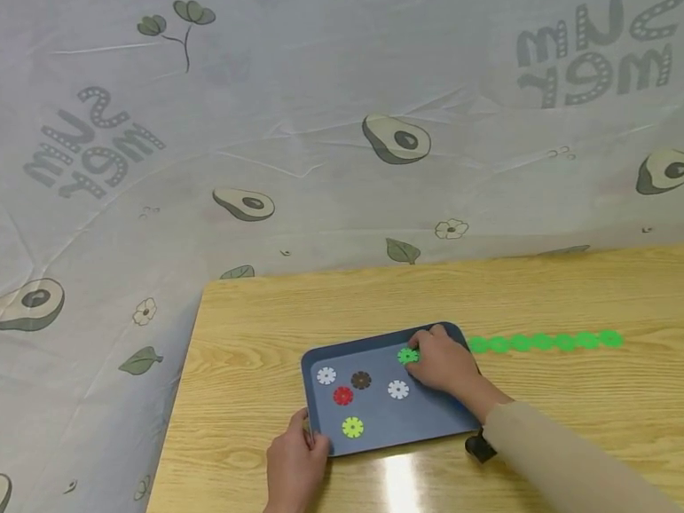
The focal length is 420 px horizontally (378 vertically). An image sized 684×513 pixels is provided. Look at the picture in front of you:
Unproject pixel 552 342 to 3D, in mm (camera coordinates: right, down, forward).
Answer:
(327, 148, 691)

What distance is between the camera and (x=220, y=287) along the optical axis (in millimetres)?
864

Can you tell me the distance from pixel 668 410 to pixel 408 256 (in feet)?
1.425

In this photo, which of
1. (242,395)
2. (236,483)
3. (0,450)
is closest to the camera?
(0,450)

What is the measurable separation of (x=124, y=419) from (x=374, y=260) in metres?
0.551

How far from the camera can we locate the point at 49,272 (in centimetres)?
53.8

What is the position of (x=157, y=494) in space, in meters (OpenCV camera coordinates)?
(-0.279, 0.399, 0.624)

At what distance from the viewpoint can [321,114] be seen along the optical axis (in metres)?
0.567

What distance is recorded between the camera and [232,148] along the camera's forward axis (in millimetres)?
603

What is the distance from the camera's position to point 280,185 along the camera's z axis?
672mm

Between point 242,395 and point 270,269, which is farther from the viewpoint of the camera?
point 270,269

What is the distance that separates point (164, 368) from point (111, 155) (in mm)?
477

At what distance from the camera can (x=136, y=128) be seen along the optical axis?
542mm

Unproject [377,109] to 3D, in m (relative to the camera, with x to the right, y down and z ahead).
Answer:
(0.045, -0.215, 0.560)

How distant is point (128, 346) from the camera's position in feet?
2.349

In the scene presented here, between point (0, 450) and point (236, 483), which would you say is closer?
point (0, 450)

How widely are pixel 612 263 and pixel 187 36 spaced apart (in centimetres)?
75.5

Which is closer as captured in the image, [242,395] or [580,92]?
[580,92]

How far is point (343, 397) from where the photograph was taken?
0.679 m

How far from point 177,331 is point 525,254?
2.229 ft

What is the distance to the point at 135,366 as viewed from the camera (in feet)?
2.404

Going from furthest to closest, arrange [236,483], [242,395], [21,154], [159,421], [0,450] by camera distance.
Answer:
[159,421]
[242,395]
[236,483]
[0,450]
[21,154]

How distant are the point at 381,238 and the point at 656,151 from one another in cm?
40.5
